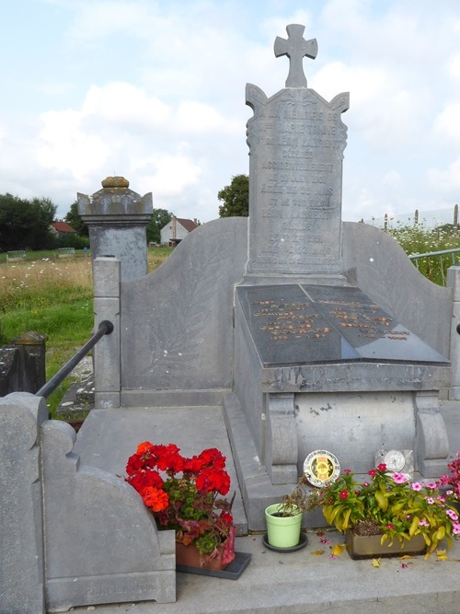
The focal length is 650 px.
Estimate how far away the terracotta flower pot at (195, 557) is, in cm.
283.2
